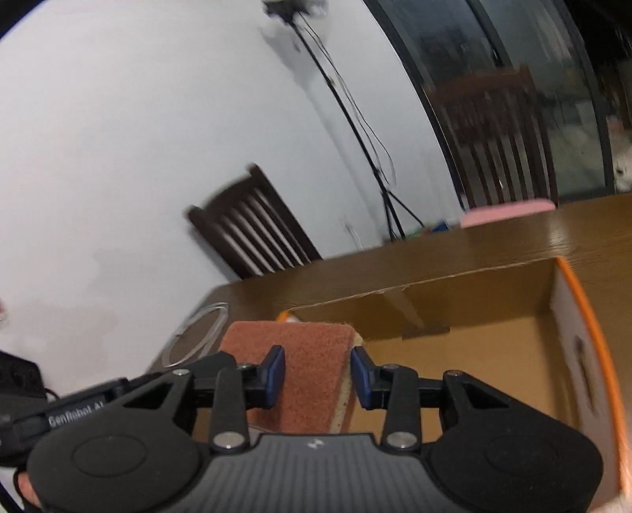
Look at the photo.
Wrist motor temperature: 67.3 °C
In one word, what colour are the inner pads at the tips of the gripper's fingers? Blue
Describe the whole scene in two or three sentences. A black two-fingered gripper is in front of a brown wooden table holding an open cardboard box with orange edges and a reddish-brown block. Behind the table are dark slatted wooden chairs, a black stand with a cable, and a white wall. Dark-framed glass panels are at the upper right, and the view is tilted.
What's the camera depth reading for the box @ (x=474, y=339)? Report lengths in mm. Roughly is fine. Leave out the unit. 276
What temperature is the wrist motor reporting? 67.3 °C
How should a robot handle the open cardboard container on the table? Grip it gently by a side wall so that the cardboard doesn't bend or crush.
